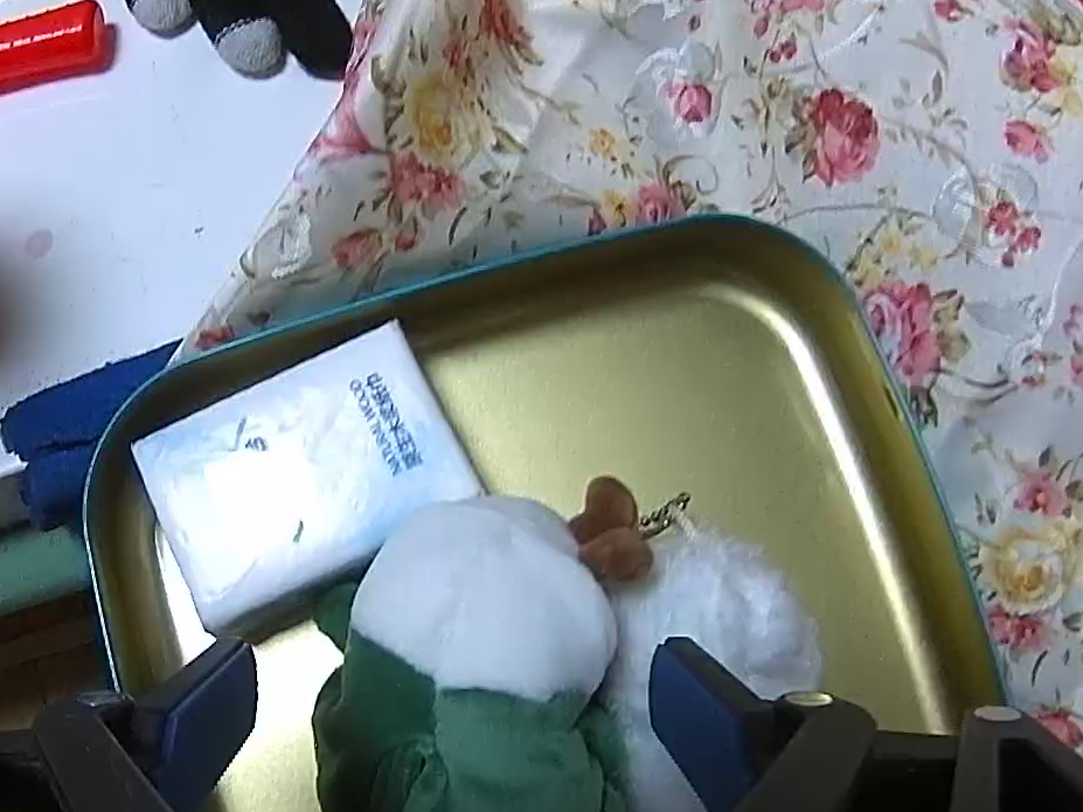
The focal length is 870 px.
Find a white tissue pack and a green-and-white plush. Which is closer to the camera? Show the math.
White tissue pack: at (299, 473), depth ≈ 19.7 cm
Green-and-white plush: at (486, 661), depth ≈ 15.6 cm
Depths: 15.6 < 19.7
Answer: green-and-white plush
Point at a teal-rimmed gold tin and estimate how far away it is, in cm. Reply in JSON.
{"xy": [825, 345], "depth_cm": 22.3}
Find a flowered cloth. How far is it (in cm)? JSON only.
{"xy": [977, 76], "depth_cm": 18.7}
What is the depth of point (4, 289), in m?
0.250
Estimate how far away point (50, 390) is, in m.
0.239
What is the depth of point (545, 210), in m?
0.213
